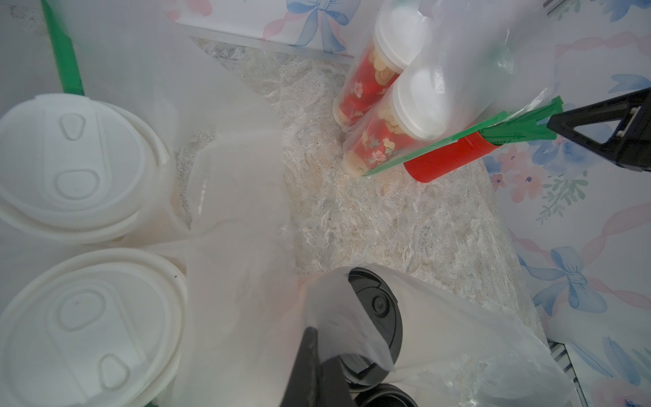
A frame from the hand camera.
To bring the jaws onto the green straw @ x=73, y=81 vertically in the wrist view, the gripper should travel 3.5 in up.
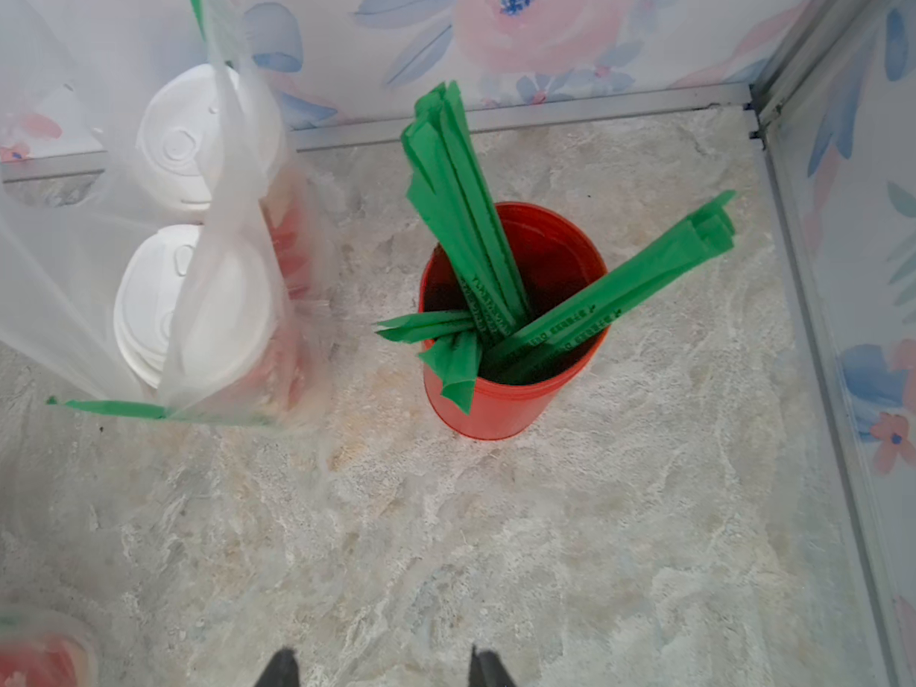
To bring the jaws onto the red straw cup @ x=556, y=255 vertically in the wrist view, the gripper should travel 0.8 in up.
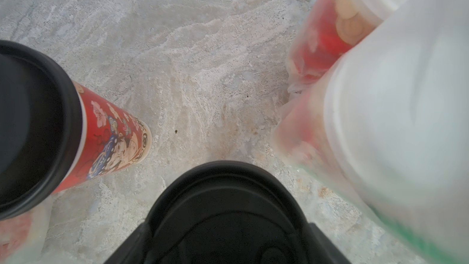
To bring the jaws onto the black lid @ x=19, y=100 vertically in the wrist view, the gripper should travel 2.1 in up.
